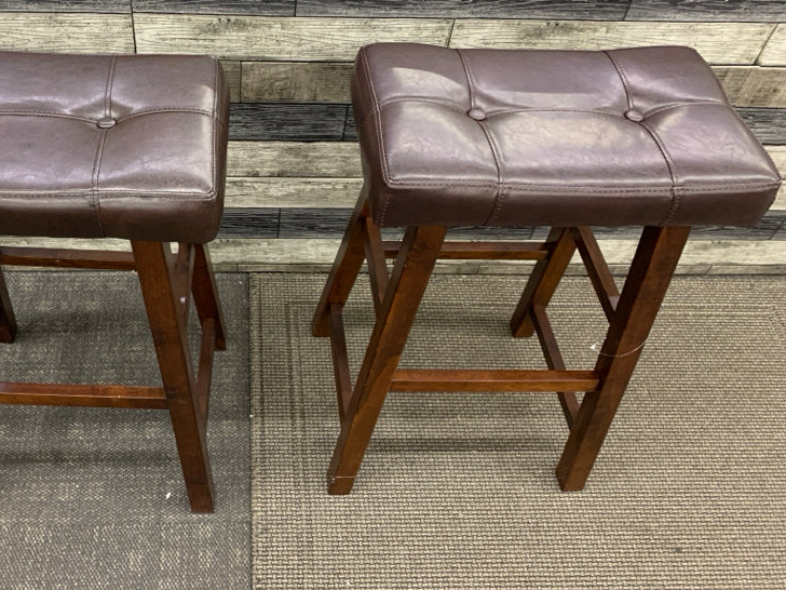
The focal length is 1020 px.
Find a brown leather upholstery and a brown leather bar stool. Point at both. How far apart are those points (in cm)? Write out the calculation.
Brown leather upholstery: pixel (21, 146), depth ≈ 113.7 cm
Brown leather bar stool: pixel (530, 179), depth ≈ 112.3 cm
Difference across the image ≈ 56.4 cm
Depth difference = 113.7 - 112.3 = 1.4 cm
Distance = sqrt(difference across the image^2 + depth difference^2) = sqrt(56.4^2 + 1.4^2) = 56.4 cm
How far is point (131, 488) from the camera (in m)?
1.51
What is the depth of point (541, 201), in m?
1.12
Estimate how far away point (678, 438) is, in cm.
160.8
